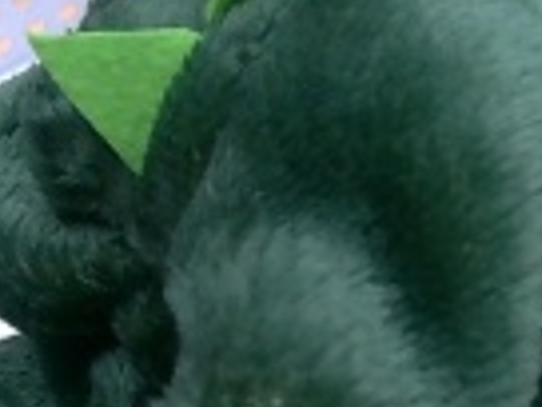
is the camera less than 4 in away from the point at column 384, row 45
Yes.
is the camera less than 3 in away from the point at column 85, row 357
No.
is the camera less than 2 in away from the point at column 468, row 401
No.
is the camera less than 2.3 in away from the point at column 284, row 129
No.
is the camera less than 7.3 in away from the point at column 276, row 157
Yes.
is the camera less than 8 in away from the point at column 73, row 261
Yes.
